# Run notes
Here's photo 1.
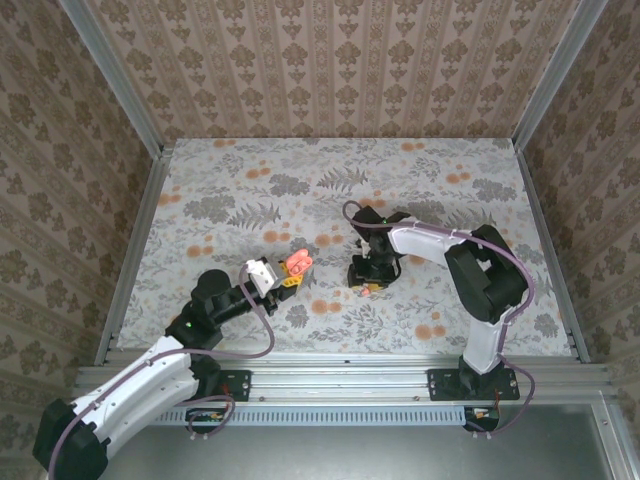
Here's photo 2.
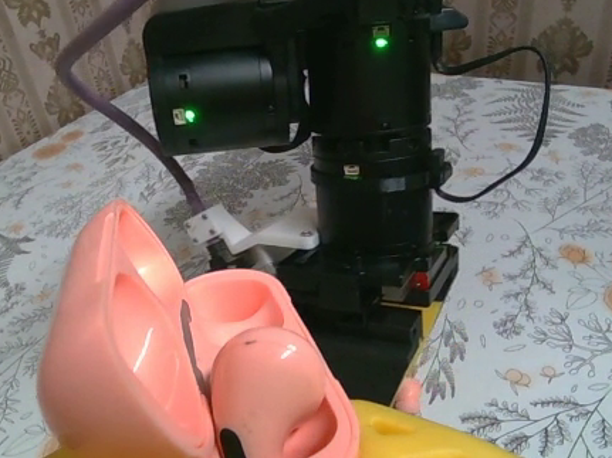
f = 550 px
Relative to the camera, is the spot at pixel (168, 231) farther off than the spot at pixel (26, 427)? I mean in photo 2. yes
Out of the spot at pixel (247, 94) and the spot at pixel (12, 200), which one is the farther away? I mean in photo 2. the spot at pixel (12, 200)
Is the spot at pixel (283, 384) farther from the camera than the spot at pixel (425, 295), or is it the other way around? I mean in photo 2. the spot at pixel (425, 295)
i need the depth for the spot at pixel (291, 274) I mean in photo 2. 26.0 cm
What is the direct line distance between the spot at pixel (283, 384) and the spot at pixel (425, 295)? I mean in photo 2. 19.5 cm
